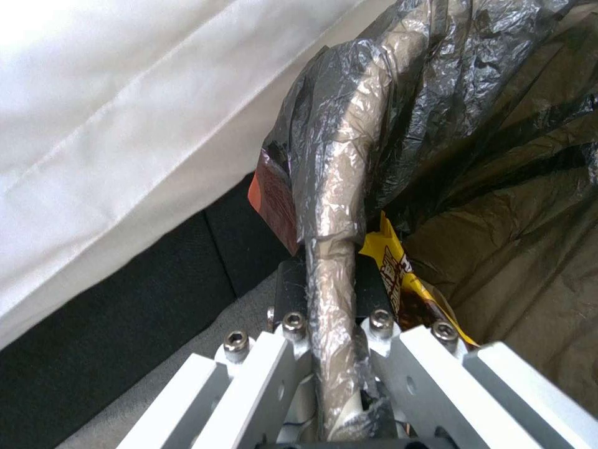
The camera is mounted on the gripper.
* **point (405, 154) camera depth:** 12.3 centimeters.
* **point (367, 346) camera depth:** 9.1 centimeters.
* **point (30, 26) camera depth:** 12.7 centimeters.
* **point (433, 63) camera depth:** 11.1 centimeters.
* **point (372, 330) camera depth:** 9.2 centimeters.
